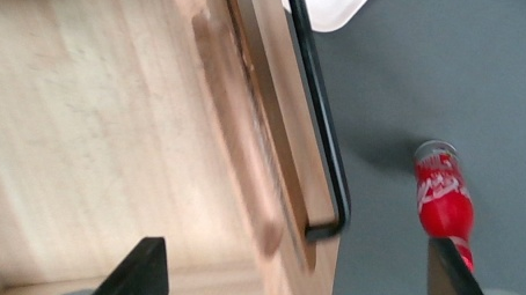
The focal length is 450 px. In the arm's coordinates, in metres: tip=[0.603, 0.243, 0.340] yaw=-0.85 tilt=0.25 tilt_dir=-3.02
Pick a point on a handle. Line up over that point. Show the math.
Handle: pixel (322, 105)
Spot straight below the gripper: (325, 141)
Offset right in the image ≈ -0.001 m
Offset up in the image ≈ 0.020 m
Image right, in the arm's axes = (cos(yaw), sin(yaw)) = (cos(-0.85), sin(-0.85)) = (0.660, -0.751)
Image up, in the arm's axes = (-sin(yaw), cos(yaw)) = (0.751, 0.660)
Move = offset right · image right + offset up · image up = -0.001 · (0.660, -0.751) + 0.020 · (0.751, 0.660) = (0.014, 0.014) m
Target = tip + move = (0.603, 0.243) + (0.014, 0.014) = (0.617, 0.257) m
Distance to move = √(0.014² + 0.014²) = 0.01980 m
Lined up before moving (within 0.02 m)? 0.01980 < 0.02, so yes
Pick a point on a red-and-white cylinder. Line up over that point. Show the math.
Red-and-white cylinder: pixel (442, 204)
Spot straight below the gripper: (325, 141)
Offset right in the image ≈ 0.086 m
Offset up in the image ≈ -0.133 m
Image right, in the arm's axes = (cos(yaw), sin(yaw)) = (cos(-0.85), sin(-0.85)) = (0.660, -0.751)
Image up, in the arm's axes = (-sin(yaw), cos(yaw)) = (0.751, 0.660)
Move = offset right · image right + offset up · image up = 0.086 · (0.660, -0.751) + (-0.133) · (0.751, 0.660) = (-0.043, -0.152) m
Target = tip + move = (0.603, 0.243) + (-0.043, -0.152) = (0.560, 0.091) m
Distance to move = √((-0.043)² + (-0.152)²) = 0.158 m
Lined up before moving (within 0.02 m)? 0.158 ≥ 0.02, so no
